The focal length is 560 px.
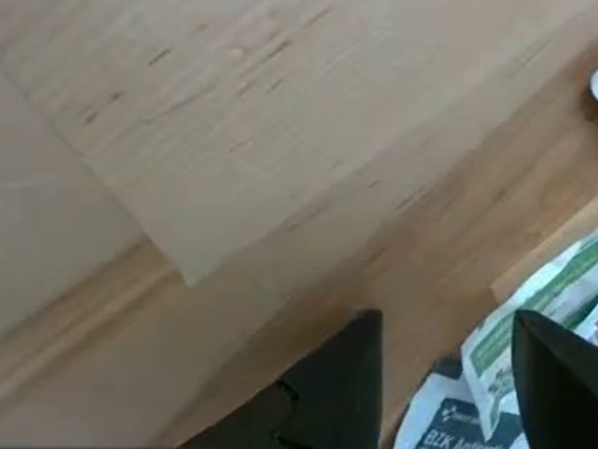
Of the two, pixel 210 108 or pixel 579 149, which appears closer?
pixel 210 108

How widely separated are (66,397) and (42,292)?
0.018 m

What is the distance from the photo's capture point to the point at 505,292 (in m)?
0.122

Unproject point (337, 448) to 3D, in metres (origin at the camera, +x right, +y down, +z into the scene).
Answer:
(0.005, 0.027, 0.066)

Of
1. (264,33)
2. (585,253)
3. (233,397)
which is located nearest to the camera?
(264,33)

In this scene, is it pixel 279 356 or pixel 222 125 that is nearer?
pixel 222 125

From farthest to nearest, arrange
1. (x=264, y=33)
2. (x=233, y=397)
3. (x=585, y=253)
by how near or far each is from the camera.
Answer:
(x=585, y=253)
(x=233, y=397)
(x=264, y=33)

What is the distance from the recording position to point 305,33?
8.0 cm

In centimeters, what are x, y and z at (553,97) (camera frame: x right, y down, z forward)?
(4.9, -2.5, 10.4)

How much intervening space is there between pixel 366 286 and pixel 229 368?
0.092ft

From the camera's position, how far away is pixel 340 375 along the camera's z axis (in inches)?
2.95

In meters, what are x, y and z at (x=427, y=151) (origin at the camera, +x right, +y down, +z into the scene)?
(0.023, -0.013, 0.097)

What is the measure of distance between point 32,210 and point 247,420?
1.48 inches

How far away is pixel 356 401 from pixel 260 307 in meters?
0.025

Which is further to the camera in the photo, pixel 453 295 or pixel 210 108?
pixel 453 295

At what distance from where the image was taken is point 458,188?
103 mm

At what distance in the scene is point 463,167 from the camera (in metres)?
0.101

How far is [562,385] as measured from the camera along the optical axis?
74 mm

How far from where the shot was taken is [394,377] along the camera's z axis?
117 mm

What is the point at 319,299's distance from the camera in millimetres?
101

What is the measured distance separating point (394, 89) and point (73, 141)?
4.6 centimetres

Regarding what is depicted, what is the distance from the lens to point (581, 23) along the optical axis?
0.099 meters
